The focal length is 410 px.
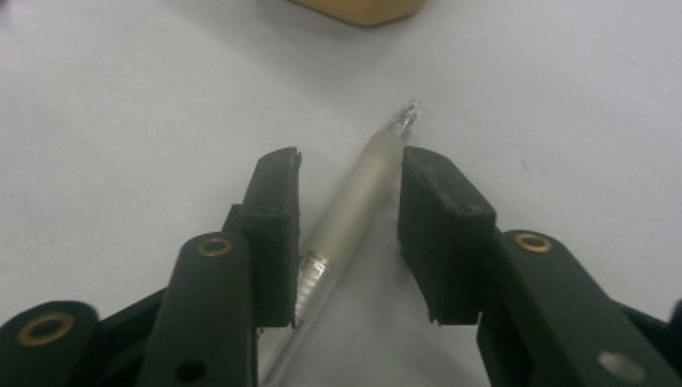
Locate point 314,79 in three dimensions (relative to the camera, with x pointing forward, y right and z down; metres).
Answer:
(0.126, -0.008, -0.036)

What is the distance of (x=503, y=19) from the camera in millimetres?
139

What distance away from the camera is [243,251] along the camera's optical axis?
0.067 meters

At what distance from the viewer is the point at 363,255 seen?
0.347 feet

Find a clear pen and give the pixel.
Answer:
[355, 193]

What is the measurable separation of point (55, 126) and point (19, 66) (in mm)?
28

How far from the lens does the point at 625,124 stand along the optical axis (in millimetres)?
125

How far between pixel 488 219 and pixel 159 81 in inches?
4.11

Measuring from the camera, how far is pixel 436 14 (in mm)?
139

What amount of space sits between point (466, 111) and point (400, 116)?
21 mm

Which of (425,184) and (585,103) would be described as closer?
(425,184)

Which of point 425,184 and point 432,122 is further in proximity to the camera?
point 432,122

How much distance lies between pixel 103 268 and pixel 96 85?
2.32 inches

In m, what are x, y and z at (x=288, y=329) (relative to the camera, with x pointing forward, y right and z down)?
(0.092, -0.012, 0.031)

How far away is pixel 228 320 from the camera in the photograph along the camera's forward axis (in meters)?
0.053

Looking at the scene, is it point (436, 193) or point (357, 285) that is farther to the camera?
point (357, 285)

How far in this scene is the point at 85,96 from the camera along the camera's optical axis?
0.120 m

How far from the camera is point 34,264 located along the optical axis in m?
0.100
